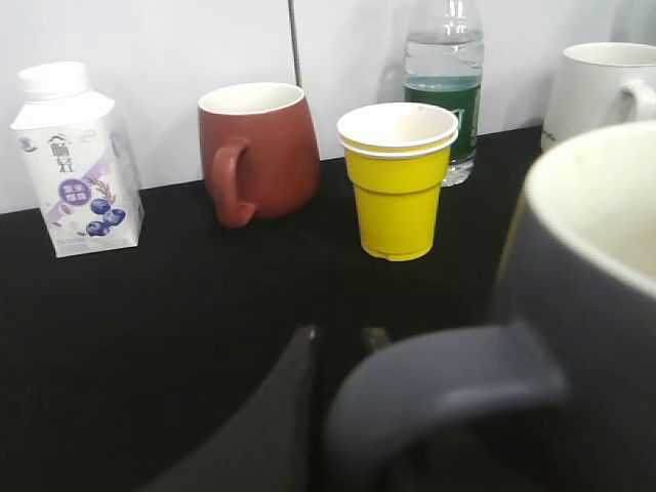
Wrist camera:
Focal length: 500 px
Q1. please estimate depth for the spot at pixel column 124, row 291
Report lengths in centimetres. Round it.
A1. Depth: 31 cm.

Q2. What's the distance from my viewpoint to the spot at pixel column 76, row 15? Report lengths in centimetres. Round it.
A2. Looks like 37 cm.

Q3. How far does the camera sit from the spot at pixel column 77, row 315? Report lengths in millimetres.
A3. Approximately 292 mm.

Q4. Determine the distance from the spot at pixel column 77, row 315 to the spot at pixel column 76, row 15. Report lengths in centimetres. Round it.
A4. Approximately 22 cm.

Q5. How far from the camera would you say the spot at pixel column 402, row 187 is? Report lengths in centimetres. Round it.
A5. It's about 29 cm away.

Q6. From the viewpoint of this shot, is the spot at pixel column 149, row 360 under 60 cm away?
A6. yes

